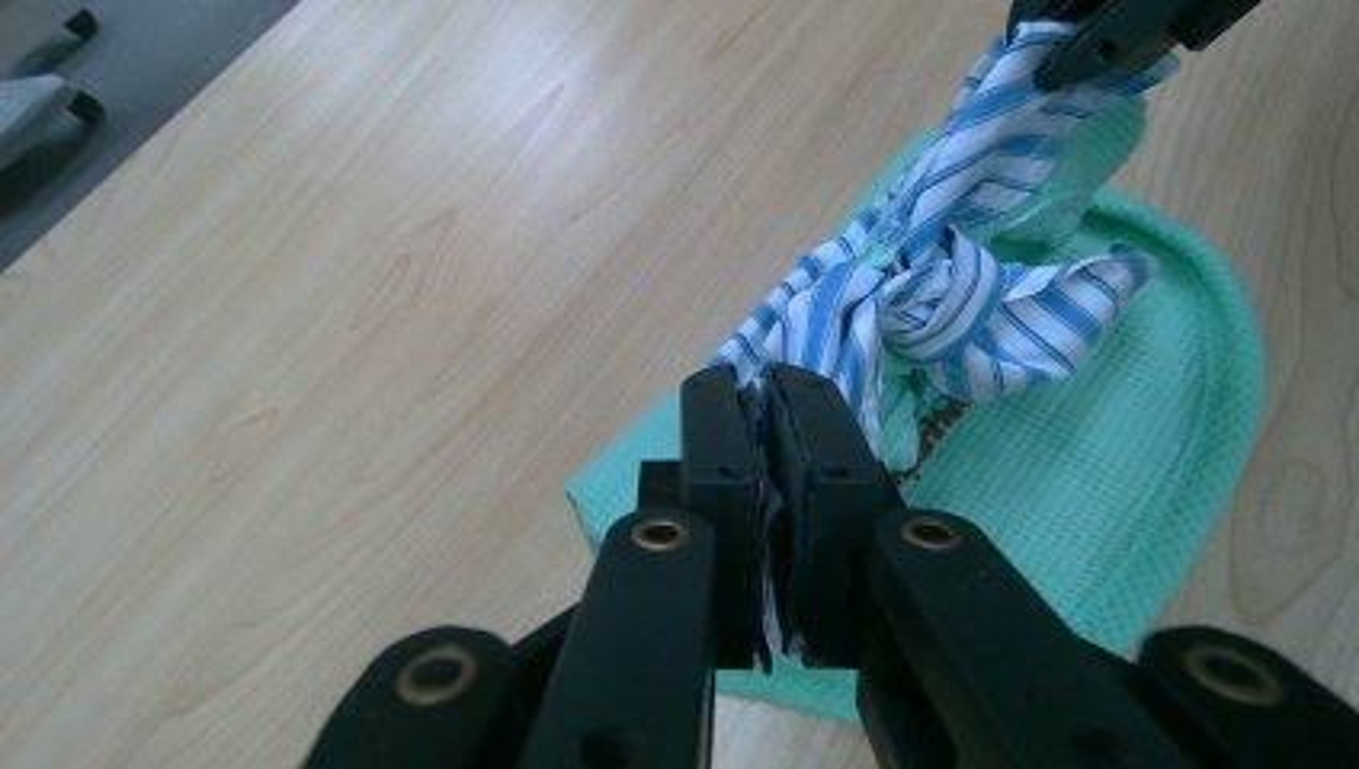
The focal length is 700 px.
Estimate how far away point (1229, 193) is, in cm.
20.6
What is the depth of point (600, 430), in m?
0.216
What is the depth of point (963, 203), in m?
0.114
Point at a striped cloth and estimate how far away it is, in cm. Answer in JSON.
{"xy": [899, 289], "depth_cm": 10.2}
